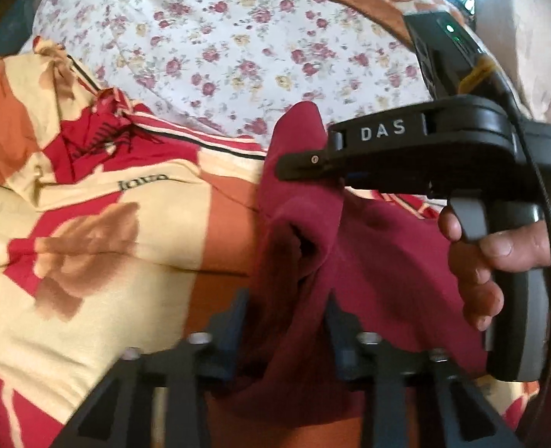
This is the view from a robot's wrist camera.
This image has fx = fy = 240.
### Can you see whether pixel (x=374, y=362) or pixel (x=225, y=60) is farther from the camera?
Pixel (x=225, y=60).

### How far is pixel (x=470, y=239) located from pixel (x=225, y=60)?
36.2 cm.

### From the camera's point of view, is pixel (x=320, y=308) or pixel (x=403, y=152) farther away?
Pixel (x=320, y=308).

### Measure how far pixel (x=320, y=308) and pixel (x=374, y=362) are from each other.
4.3 cm.

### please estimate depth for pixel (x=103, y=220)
16.4 cm.

